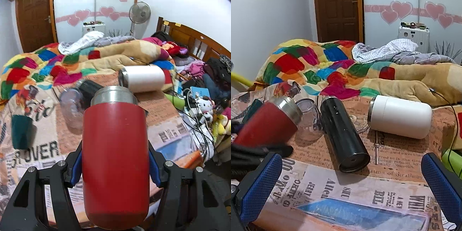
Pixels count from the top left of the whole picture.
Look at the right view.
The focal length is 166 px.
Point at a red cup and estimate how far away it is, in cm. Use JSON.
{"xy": [269, 124], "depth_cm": 18.1}
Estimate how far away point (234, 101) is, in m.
0.737
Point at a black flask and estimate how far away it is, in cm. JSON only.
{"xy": [345, 135], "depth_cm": 31.7}
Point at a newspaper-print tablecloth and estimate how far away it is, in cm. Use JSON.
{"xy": [360, 204], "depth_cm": 25.6}
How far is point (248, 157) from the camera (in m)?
0.130
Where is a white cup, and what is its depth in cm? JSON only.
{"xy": [399, 117], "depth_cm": 33.3}
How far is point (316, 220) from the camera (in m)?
0.234
